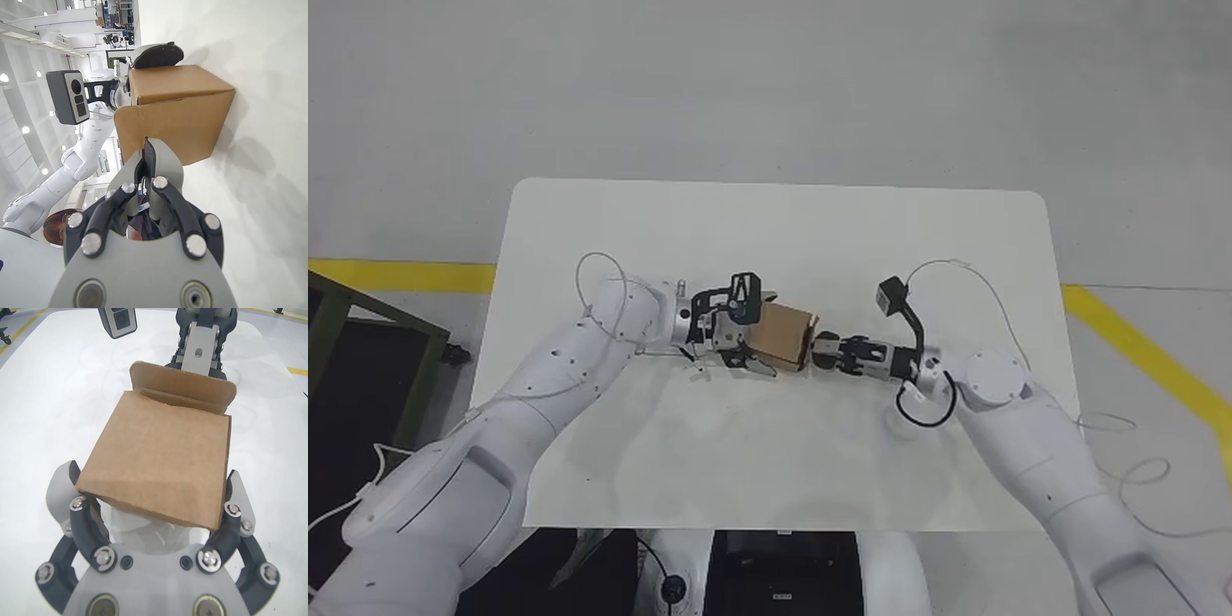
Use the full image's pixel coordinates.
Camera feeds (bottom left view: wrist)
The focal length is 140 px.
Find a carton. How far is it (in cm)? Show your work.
Position in the image: (160, 459)
Edge pixels: (103, 429), (227, 458)
Span in the image = sqrt((227 - 103)^2 + (458 - 429)^2) = 127 px
Real span: about 8.1 cm
Distance from the camera = focal length * real span / span in the image = 140 * 8.1 / 127 = 8.9 cm
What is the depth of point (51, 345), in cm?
26.8
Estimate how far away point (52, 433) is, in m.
0.179
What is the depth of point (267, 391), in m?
0.240
